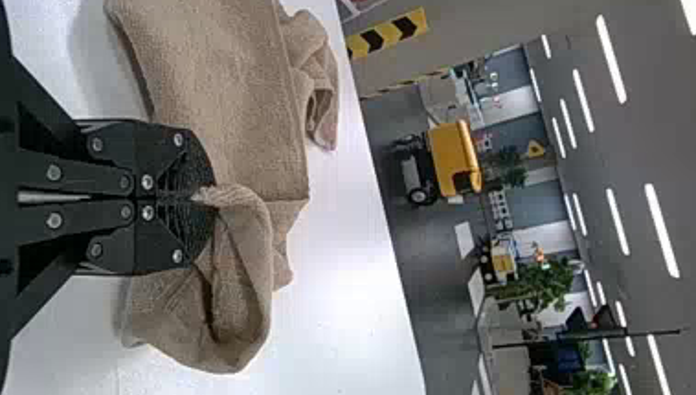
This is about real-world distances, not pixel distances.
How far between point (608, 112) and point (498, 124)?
6963mm

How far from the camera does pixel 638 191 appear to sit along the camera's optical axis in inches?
231.02

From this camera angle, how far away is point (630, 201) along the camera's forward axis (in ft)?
21.028

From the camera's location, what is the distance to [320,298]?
1.377ft

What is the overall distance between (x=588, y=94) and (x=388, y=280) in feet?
27.106

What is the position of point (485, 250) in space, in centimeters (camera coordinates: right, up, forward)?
(323.1, -125.0, 933.8)

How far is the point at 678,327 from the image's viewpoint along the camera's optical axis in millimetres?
5580

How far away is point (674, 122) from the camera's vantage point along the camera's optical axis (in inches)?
161.53

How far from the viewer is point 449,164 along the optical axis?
13.088 ft

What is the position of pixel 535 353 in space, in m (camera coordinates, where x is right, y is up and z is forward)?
(5.834, -4.869, 12.337)

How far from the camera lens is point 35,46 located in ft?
0.764

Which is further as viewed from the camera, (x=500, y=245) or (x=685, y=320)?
(x=500, y=245)

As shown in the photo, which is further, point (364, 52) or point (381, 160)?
point (381, 160)

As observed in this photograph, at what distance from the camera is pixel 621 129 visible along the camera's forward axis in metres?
5.927

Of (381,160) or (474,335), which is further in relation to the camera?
(474,335)

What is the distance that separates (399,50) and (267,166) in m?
2.184

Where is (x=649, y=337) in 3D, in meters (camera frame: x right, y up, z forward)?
(5.535, -2.568, 7.238)

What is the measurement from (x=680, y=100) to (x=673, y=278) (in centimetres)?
276.6

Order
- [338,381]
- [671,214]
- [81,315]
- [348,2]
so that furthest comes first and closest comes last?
[671,214] > [348,2] > [338,381] > [81,315]

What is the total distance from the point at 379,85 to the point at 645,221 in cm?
537.7

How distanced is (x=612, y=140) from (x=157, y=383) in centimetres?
785.2

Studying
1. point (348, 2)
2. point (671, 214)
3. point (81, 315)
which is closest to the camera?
point (81, 315)

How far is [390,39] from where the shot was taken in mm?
2162
